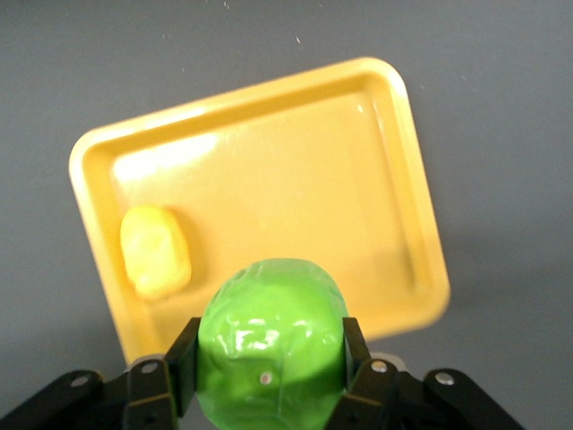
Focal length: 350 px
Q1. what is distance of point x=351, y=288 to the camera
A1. Around 0.363 meters.

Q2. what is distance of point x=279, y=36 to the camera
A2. Around 0.345 meters.

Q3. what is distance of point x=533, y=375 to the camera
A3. Around 0.370 meters.

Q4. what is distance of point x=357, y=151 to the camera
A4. Around 0.353 meters.

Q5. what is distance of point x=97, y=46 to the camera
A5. Around 0.347 meters.

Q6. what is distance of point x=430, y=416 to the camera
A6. Around 0.099 meters.

